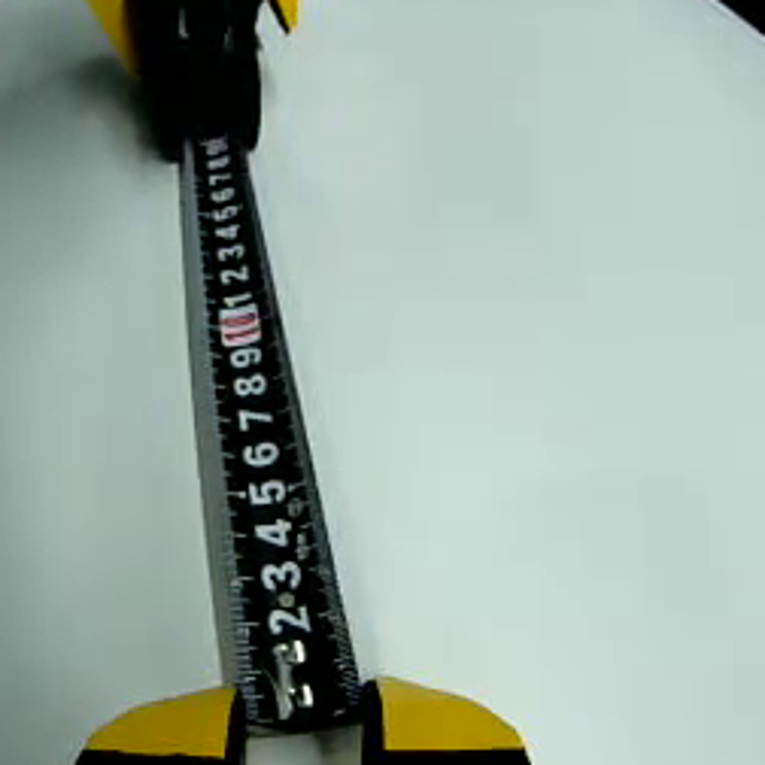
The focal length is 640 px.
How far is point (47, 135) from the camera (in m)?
0.247
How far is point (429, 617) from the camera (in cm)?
13.0
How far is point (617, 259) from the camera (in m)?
0.187
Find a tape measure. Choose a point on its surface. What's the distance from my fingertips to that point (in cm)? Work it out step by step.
Where the fingertips would meet: pixel (323, 660), depth ≈ 12.5 cm
Tape measure: pixel (286, 657), depth ≈ 11.8 cm
Forward = object depth - fingertip depth = 11.8 - 12.5 = -0.7 cm
Right of the fingertips ≈ -0.7 cm
Down from the fingertips ≈ -0.4 cm
Total distance = sqrt(forward^2 + right^2 + down^2) = sqrt((-0.7)^2 + (-0.7)^2 + (-0.4)^2) = 1.1 cm
